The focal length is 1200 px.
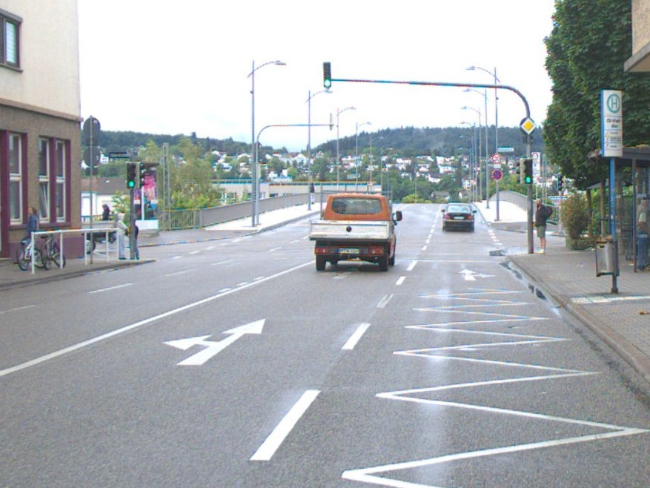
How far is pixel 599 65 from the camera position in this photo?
32.7m

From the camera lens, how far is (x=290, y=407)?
31.3ft

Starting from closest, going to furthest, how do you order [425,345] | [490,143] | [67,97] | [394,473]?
[394,473], [425,345], [67,97], [490,143]

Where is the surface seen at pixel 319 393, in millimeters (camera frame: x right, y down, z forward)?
(-35, 1203, 10237)

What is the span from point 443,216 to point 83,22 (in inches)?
1007

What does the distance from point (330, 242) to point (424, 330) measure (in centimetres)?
1510

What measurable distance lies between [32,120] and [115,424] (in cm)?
2945

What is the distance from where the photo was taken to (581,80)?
1469 inches

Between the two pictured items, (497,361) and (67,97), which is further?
(67,97)

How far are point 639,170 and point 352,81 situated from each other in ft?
39.9

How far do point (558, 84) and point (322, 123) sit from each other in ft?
102

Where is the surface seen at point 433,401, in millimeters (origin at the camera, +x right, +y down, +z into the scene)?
(897, 1234, 9846)

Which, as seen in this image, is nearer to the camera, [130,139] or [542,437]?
[542,437]

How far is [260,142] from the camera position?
67840 millimetres

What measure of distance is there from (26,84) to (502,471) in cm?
3166

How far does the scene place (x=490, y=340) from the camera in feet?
46.3

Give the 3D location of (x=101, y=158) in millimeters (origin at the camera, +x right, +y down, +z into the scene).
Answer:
(-6655, -2456, 37037)

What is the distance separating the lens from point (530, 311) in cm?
1855

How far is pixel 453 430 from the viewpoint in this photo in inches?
337

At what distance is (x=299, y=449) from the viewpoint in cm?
790

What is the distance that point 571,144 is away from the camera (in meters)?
40.4

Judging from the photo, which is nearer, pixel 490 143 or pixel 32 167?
pixel 32 167

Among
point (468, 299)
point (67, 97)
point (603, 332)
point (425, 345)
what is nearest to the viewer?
point (425, 345)
